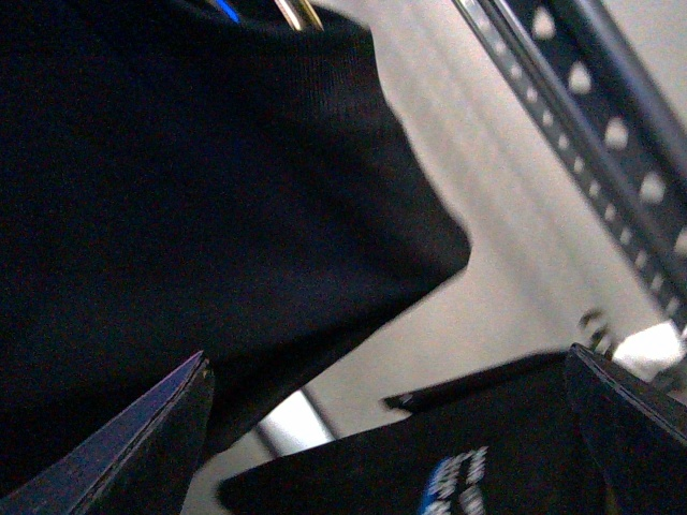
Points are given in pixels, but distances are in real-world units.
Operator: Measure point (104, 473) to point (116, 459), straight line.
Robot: About 0.003 m, straight-line.
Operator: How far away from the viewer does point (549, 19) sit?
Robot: It's 0.327 m away.
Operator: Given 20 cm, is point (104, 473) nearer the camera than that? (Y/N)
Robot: Y
